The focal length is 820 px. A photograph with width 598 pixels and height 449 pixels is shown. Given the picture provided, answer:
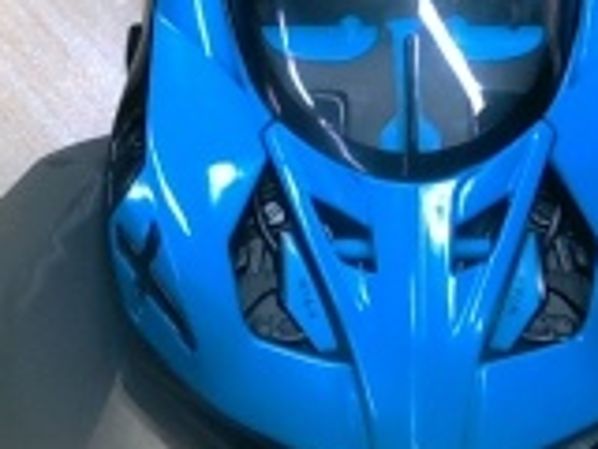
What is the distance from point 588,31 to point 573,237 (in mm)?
20

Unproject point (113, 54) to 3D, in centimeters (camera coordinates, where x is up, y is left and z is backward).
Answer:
(2.6, 2.9, -12.5)

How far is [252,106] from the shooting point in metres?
0.077

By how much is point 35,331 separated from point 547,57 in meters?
0.052

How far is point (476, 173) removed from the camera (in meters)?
0.074

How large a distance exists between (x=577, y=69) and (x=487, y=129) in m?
0.011

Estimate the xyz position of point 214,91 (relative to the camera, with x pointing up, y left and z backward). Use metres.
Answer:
(0.013, 0.008, -0.078)

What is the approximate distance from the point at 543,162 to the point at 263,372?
0.104ft

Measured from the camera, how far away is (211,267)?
75 mm

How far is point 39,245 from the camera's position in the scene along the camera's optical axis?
0.236ft

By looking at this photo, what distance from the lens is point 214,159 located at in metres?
0.076

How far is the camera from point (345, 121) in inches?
2.97

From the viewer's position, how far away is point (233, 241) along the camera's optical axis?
7.5cm

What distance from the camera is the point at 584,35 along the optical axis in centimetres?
7.7

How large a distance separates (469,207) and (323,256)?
0.014m

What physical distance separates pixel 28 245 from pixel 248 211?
1.9 centimetres

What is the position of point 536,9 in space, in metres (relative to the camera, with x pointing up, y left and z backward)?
(0.021, -0.023, -0.076)

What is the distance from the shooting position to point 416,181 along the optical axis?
7.4 centimetres
